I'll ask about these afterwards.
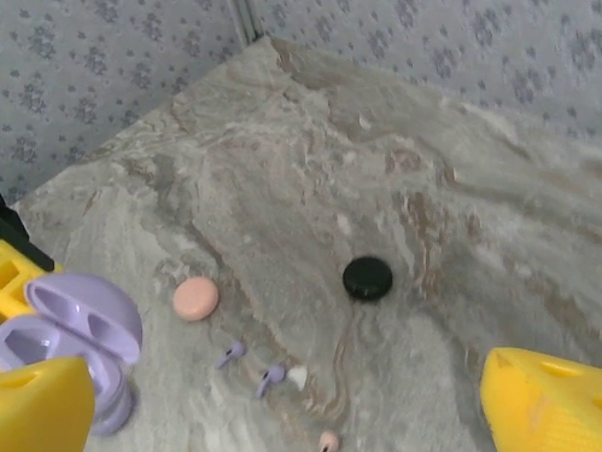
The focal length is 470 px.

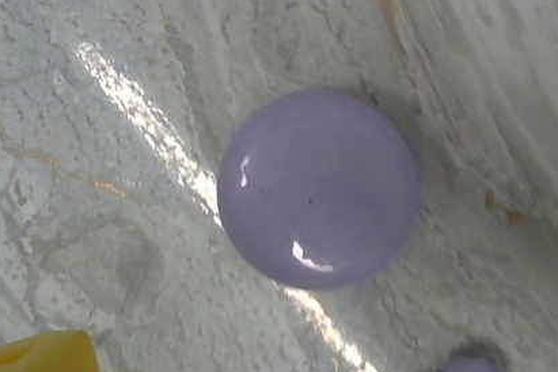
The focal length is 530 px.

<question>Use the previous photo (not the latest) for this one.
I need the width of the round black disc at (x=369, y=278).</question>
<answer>4.8 cm</answer>
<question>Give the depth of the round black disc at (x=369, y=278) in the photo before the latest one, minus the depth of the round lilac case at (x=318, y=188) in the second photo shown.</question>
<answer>33.2 cm</answer>
